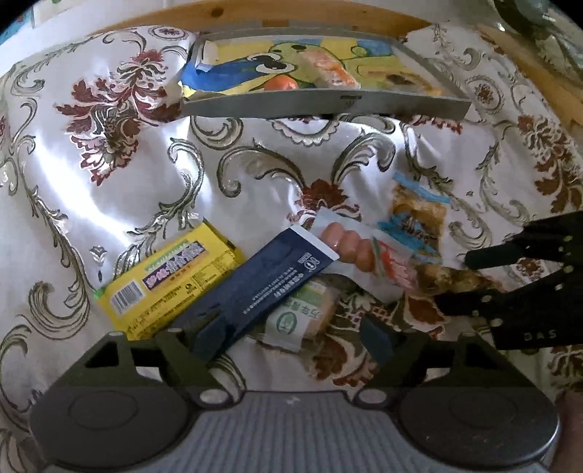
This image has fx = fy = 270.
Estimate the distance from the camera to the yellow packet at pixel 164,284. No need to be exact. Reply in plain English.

By my estimate, the yellow packet at pixel 164,284 is 17cm from the camera.

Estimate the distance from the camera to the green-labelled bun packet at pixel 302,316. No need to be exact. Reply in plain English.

By my estimate, the green-labelled bun packet at pixel 302,316 is 17cm from the camera.

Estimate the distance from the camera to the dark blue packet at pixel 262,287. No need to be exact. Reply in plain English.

By my estimate, the dark blue packet at pixel 262,287 is 17cm from the camera.

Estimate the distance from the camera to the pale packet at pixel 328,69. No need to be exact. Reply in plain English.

By my estimate, the pale packet at pixel 328,69 is 25cm from the camera.

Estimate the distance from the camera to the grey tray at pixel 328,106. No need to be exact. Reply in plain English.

By my estimate, the grey tray at pixel 328,106 is 24cm from the camera.

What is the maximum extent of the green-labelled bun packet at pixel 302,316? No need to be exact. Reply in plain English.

From one end to the other, the green-labelled bun packet at pixel 302,316 is roughly 6cm.

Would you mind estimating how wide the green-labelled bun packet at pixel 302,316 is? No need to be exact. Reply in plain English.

The green-labelled bun packet at pixel 302,316 measures 3cm across.

